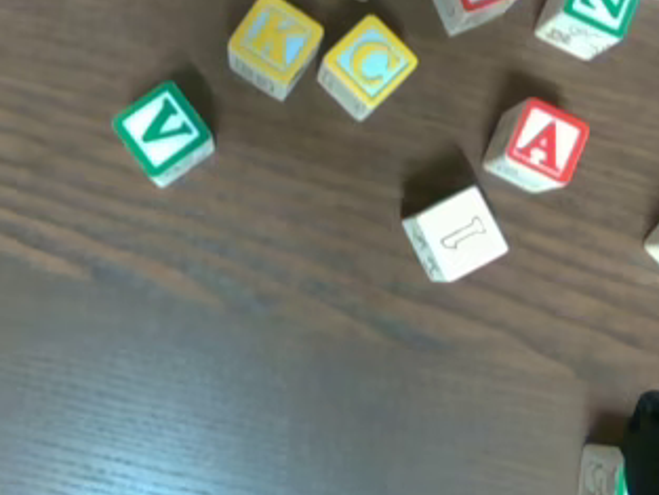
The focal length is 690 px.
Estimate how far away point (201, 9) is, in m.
0.313
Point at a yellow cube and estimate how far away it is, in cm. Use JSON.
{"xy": [367, 66], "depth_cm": 28.4}
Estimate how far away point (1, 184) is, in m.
0.299
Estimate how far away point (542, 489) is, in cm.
30.0
